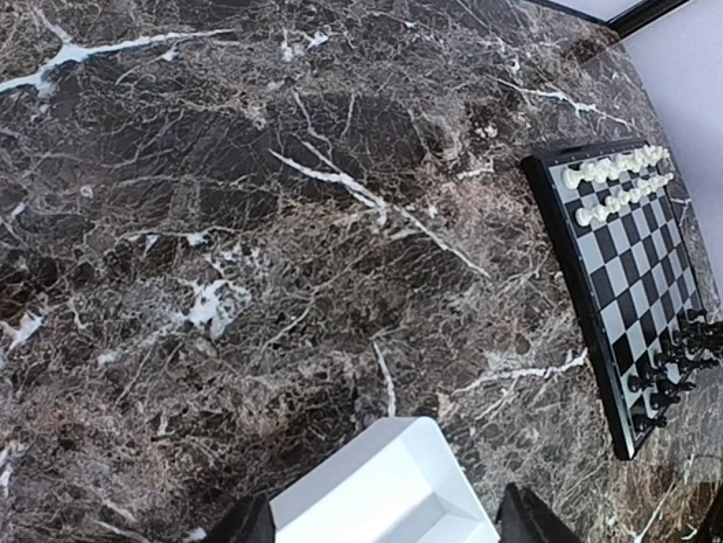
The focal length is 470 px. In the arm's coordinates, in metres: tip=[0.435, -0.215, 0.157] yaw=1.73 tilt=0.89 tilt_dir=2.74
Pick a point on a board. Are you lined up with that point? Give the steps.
Board: at (629, 275)
Where the gripper would land if lowered vertically: (228, 455)
Gap right in the picture ~ 0.357 m
Gap up in the picture ~ 0.132 m
Picture right, in the arm's axes = (cos(yaw), sin(yaw)) = (cos(1.73), sin(1.73)) = (-0.159, 0.987)
Picture up, in the arm's axes = (-sin(yaw), cos(yaw)) = (-0.987, -0.159)
Move = gap right * picture right + gap up * picture up = 0.357 * (-0.159, 0.987) + 0.132 * (-0.987, -0.159) = (-0.187, 0.331) m
Target = tip + move = (0.435, -0.215) + (-0.187, 0.331) = (0.248, 0.116) m
Length of the move = sqrt((-0.187)**2 + 0.331**2) = 0.380 m
Lined up (within 0.02 m)? 0.380 >= 0.02, so no
